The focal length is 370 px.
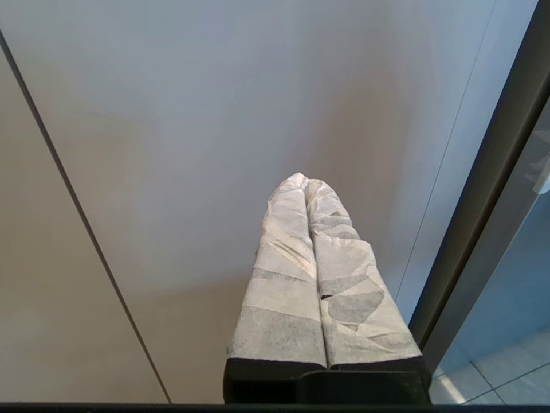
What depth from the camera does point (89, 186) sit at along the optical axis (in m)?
0.36

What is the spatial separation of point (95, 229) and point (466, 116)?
46.3 centimetres

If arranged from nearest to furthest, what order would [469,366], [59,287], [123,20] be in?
[123,20] → [59,287] → [469,366]

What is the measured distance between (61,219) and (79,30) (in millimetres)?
188

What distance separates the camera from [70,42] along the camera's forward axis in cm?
27.9

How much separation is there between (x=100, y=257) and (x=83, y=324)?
118 millimetres

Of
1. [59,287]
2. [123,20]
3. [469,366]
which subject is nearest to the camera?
[123,20]

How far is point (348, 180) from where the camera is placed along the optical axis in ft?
1.54

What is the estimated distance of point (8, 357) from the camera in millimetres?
462

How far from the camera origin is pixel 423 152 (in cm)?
48.8

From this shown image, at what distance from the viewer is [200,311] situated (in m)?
0.54

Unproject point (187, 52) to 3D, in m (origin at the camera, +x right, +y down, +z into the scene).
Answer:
(-0.073, -0.128, 0.311)

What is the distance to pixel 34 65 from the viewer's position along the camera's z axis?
0.28m

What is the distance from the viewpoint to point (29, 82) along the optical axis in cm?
28.7

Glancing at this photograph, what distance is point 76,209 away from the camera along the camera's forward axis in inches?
14.64

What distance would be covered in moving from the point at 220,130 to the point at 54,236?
204mm

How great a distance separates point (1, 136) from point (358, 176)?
371mm

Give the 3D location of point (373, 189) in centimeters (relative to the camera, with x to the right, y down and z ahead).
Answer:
(13.1, -2.3, 49.6)

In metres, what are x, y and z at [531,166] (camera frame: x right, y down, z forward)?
(0.357, -0.056, 0.517)

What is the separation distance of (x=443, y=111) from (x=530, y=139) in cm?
15.5

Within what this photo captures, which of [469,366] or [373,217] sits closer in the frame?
[373,217]

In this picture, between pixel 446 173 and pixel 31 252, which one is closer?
pixel 31 252
